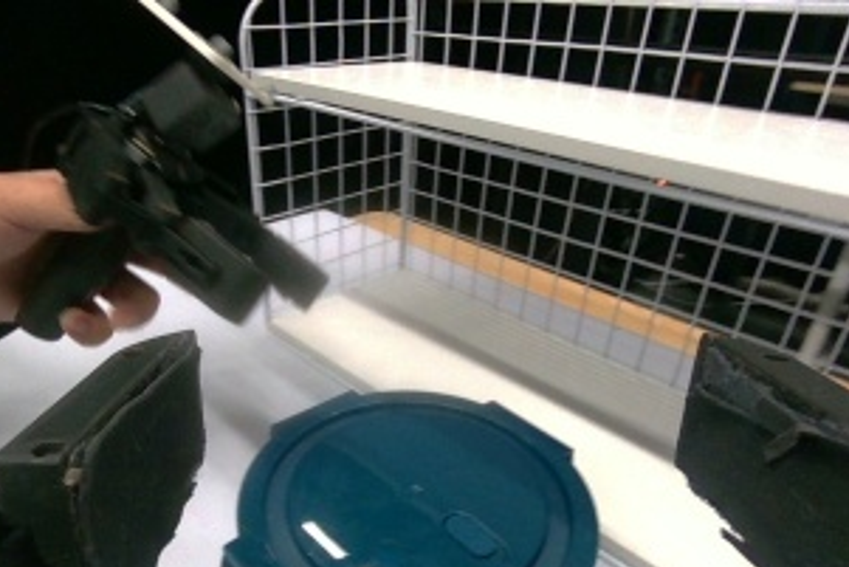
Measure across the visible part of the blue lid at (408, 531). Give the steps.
Physical size: about 13.9 cm
Edges: (241, 528), (597, 535)
Size in the image = sqrt((597 - 241)^2 + (535 - 528)^2) = 356 px
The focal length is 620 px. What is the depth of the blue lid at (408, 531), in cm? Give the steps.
Distance = focal length * physical size / size in the image = 620 * 13.9 / 356 = 24.2 cm
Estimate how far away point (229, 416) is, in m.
0.408
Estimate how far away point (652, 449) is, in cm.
36.6
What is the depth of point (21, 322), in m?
0.304
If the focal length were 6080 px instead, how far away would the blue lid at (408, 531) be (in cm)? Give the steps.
Distance = focal length * physical size / size in the image = 6080 * 13.9 / 356 = 237.4 cm
